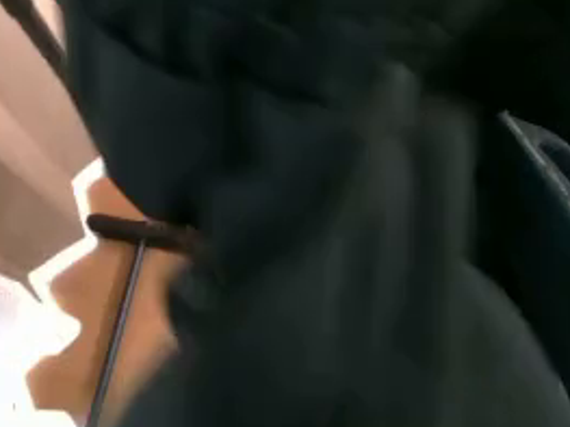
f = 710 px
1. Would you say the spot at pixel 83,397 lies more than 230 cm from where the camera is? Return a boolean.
False
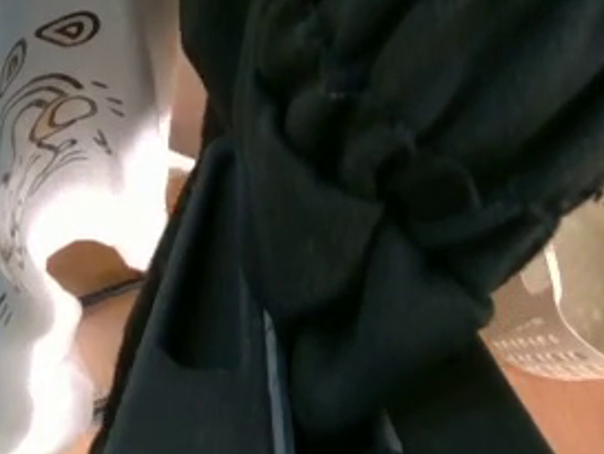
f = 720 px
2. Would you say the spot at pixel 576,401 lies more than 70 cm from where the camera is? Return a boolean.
True
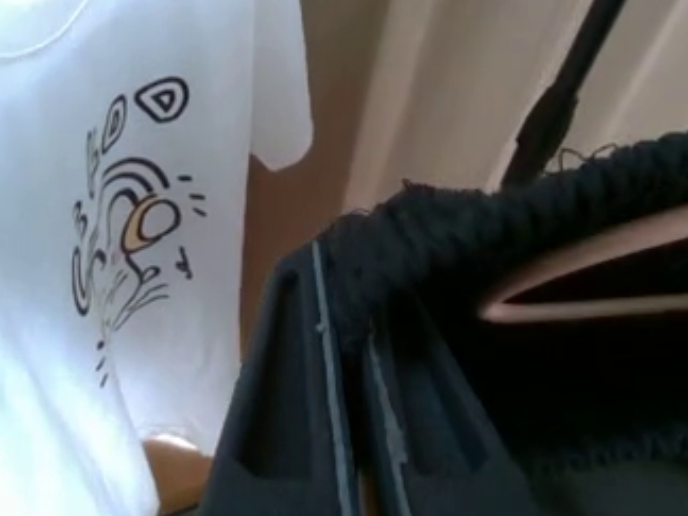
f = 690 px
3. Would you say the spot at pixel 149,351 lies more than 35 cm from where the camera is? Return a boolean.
True
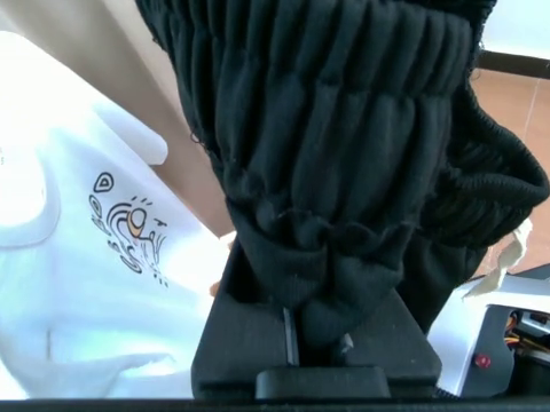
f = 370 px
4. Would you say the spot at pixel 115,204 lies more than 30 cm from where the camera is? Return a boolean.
True
